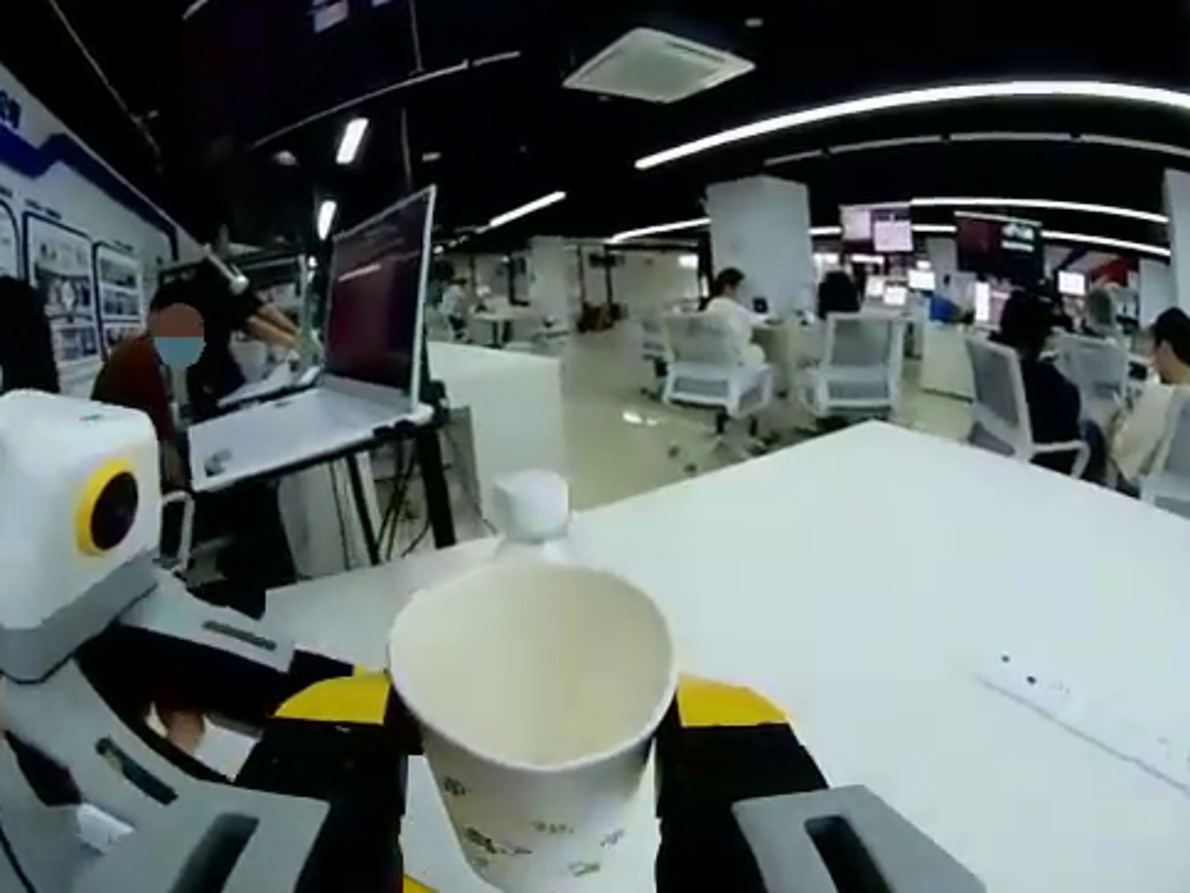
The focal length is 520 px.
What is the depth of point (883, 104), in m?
2.554
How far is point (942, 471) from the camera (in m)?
0.604
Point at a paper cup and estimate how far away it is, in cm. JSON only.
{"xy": [532, 667], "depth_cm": 9.2}
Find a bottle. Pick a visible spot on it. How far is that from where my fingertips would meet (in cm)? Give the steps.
Where the fingertips would meet: at (567, 661), depth ~ 12.8 cm
Bottle: at (532, 495), depth ~ 22.8 cm
Ahead = object depth - fingertip depth = 22.8 - 12.8 = 10.0 cm
Right of the fingertips ~ -0.8 cm
Down from the fingertips ~ -3.5 cm
Total distance = sqrt(ahead**2 + right**2 + down**2) = sqrt(10.0**2 + (-0.8)**2 + (-3.5)**2) = 10.6 cm
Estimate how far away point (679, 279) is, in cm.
524.9
